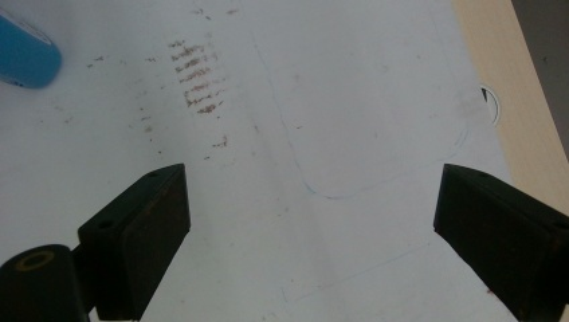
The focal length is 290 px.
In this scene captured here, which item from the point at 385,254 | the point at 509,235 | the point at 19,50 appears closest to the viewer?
the point at 509,235

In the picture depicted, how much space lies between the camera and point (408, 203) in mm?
282

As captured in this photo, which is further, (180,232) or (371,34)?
(371,34)

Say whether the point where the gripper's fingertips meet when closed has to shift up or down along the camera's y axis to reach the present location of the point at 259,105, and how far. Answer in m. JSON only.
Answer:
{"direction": "up", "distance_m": 0.060}

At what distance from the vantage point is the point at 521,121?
31.6 centimetres

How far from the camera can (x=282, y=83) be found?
0.272 metres

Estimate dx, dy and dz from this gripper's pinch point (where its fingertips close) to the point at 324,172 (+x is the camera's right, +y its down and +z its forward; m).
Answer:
(0.029, 0.002, 0.161)

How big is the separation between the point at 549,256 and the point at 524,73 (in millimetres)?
355

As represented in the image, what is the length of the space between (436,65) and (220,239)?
27.0 centimetres

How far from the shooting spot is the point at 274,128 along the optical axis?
27.0cm

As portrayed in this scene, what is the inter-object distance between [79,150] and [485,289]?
40.3cm

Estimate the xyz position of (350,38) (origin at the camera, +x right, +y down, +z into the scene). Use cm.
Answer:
(6.5, -12.0, 28.1)

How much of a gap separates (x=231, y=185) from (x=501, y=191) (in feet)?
0.706

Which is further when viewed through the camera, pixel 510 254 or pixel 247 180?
pixel 247 180

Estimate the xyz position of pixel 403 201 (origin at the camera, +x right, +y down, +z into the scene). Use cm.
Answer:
(11.6, 3.9, 28.1)

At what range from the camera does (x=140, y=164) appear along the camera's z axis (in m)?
0.255

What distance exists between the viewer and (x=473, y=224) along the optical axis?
82mm

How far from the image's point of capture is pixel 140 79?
0.257 metres

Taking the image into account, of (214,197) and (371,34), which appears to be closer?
(214,197)

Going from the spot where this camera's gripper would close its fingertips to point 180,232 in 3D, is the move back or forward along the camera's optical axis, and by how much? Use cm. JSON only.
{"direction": "back", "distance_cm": 2.6}

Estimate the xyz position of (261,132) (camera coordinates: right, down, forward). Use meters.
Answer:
(-0.020, -0.027, 0.268)

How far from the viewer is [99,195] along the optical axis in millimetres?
250

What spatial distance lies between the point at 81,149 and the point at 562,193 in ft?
1.595

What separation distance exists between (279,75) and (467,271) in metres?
0.266

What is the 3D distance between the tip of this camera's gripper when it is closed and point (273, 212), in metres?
0.160

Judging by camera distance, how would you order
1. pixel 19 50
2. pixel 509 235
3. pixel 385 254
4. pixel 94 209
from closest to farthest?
pixel 509 235 < pixel 19 50 < pixel 94 209 < pixel 385 254

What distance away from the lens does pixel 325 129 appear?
0.902 feet
